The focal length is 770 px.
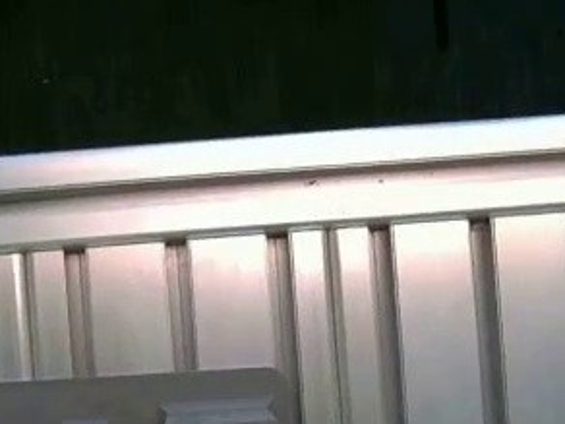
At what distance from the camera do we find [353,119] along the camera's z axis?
3.748 ft

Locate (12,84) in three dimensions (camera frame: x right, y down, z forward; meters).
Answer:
(-0.386, -0.183, 1.093)

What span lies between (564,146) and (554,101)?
922 mm

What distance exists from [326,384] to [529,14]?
1028mm

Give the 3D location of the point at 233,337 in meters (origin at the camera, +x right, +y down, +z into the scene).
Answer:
(-0.019, 0.049, 0.294)

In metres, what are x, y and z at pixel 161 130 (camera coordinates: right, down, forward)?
(-0.174, -0.114, 1.107)

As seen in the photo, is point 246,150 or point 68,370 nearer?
point 68,370

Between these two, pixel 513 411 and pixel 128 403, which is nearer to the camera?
pixel 128 403

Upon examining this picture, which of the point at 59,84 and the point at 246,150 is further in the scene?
the point at 59,84

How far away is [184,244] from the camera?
30.0cm

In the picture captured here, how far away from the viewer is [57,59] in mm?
1105

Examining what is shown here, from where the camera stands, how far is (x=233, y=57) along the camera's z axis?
44.65 inches

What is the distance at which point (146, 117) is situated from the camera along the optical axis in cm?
110.7

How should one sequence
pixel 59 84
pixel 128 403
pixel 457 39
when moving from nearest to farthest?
1. pixel 128 403
2. pixel 59 84
3. pixel 457 39

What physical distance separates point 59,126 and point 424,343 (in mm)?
890

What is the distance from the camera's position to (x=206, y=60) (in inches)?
44.44

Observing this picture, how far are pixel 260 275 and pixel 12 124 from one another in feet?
2.898

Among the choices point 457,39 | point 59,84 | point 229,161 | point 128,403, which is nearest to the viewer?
point 128,403

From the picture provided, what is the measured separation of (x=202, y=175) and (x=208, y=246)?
28 mm

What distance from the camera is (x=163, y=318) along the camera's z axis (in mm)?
292

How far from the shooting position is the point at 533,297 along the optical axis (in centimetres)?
31.1

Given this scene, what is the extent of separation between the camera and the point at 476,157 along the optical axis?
315 mm

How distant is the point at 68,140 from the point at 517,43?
664 millimetres
